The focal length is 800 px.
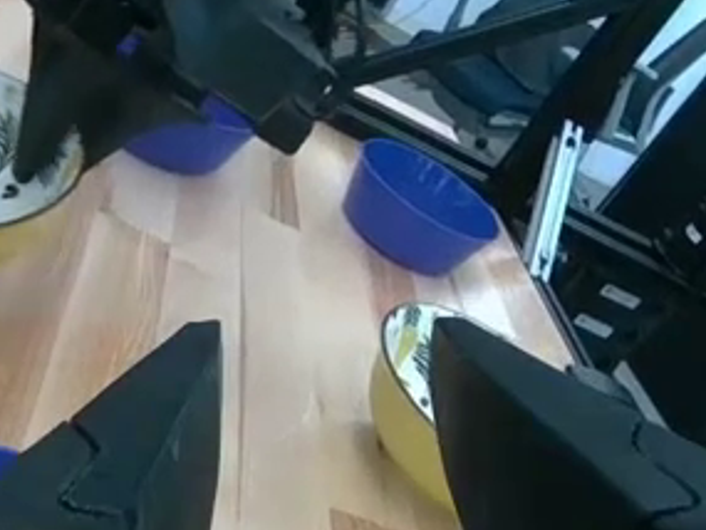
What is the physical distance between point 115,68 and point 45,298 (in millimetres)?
112

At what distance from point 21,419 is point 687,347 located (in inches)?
107.32

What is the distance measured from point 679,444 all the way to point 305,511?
0.936 ft

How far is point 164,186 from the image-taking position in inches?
19.05

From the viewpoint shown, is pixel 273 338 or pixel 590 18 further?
pixel 590 18

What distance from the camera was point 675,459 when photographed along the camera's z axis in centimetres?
7.2

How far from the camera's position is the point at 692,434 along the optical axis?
2638mm

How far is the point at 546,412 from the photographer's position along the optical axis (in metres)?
0.080

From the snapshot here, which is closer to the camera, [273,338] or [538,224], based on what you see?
[273,338]

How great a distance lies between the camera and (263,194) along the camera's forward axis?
55.4 centimetres

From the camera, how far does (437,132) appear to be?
821mm

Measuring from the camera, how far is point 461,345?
0.325 ft

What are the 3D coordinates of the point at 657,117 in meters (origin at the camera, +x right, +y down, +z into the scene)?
(1.252, -0.617, 3.459)

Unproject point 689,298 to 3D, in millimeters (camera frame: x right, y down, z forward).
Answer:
(351, 34, 892)

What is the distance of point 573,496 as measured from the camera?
0.073 meters

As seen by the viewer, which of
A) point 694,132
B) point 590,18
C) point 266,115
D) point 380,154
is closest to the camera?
point 266,115

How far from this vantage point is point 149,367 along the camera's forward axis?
0.087 metres

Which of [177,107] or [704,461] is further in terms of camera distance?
[177,107]

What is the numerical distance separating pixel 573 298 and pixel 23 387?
65.8 centimetres

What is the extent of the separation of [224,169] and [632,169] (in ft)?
9.381

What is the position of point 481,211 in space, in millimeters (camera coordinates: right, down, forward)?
(96, -41, 628)

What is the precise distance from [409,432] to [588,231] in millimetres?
526

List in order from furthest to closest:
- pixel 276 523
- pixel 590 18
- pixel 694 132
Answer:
pixel 694 132 > pixel 590 18 > pixel 276 523
